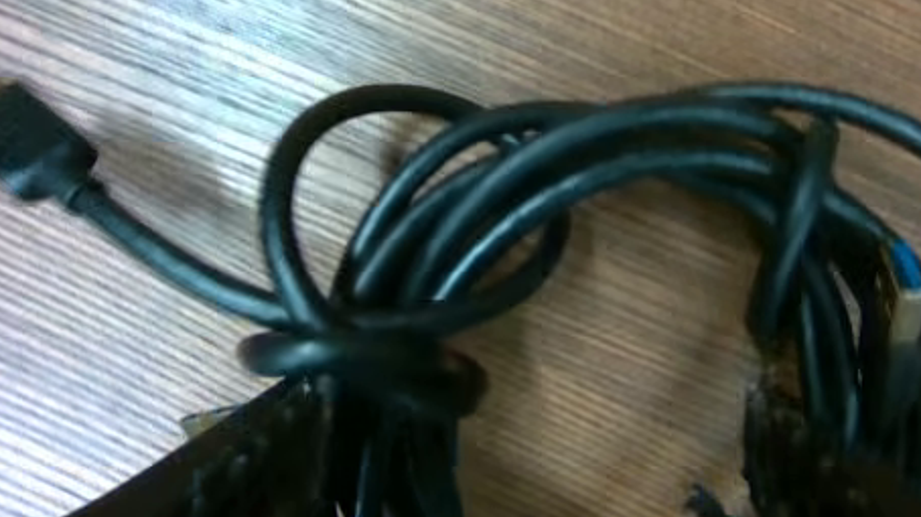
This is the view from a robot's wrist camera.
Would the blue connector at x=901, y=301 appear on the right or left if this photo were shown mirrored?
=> Left.
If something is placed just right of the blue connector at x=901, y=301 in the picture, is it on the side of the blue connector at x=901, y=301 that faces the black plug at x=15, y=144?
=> No.
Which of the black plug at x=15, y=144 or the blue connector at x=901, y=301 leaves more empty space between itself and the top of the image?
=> The blue connector.
